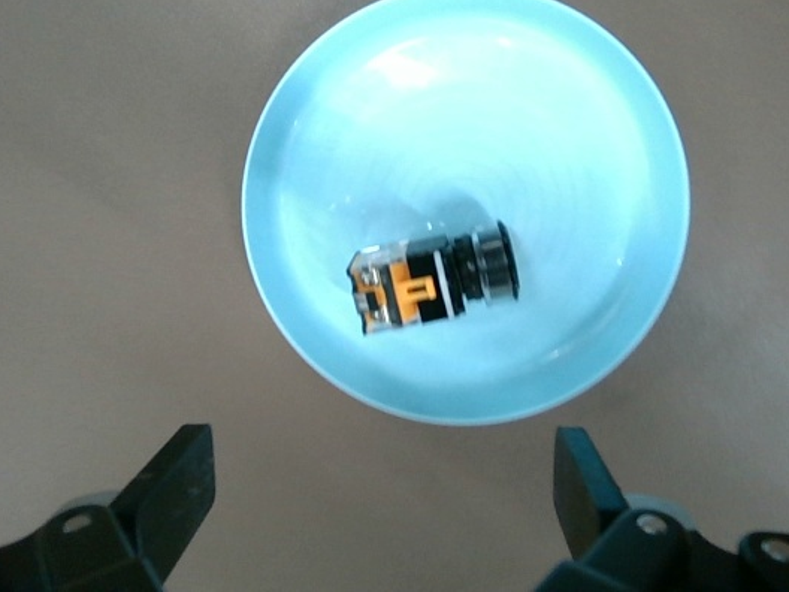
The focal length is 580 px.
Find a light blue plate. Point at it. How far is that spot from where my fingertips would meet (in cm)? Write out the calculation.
Where the fingertips would meet: at (383, 458), depth ~ 16.4 cm
Light blue plate: at (456, 106), depth ~ 24.7 cm
Ahead = object depth - fingertip depth = 24.7 - 16.4 = 8.3 cm
Right of the fingertips ~ 2.6 cm
Down from the fingertips ~ -11.9 cm
Distance = sqrt(ahead**2 + right**2 + down**2) = sqrt(8.3**2 + 2.6**2 + (-11.9)**2) = 14.7 cm
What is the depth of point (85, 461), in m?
0.294
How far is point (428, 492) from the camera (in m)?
0.290
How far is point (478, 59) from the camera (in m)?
0.240
